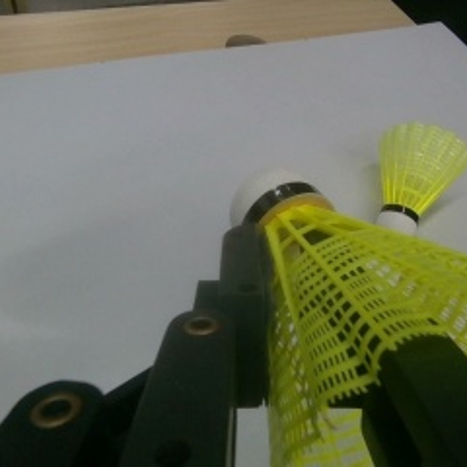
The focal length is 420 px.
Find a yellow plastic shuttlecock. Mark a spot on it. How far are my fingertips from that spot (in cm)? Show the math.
Where the fingertips would meet: at (278, 257), depth ≈ 11.2 cm
Yellow plastic shuttlecock: at (423, 152), depth ≈ 28.3 cm
Forward = object depth − fingertip depth = 28.3 − 11.2 = 17.1 cm
Right of the fingertips ≈ 11.4 cm
Down from the fingertips ≈ -6.0 cm
Distance = √(forward² + right² + down²) = √(17.1² + 11.4² + (-6.0)²) = 21.4 cm
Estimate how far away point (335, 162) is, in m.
0.326
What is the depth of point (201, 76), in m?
0.345
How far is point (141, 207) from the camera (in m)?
0.265
